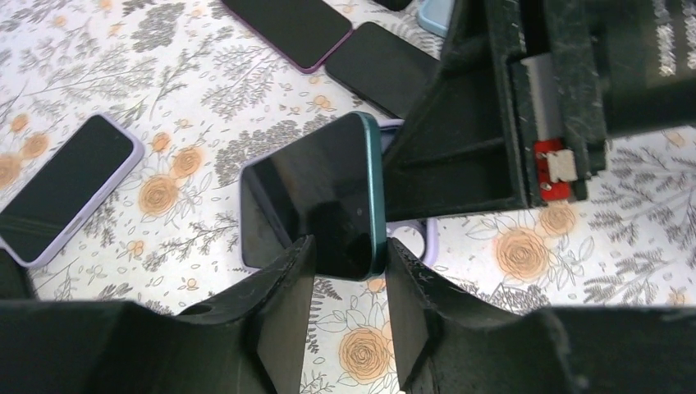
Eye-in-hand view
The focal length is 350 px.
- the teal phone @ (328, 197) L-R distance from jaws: left by 0.7cm
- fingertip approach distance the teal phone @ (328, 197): 2.3cm
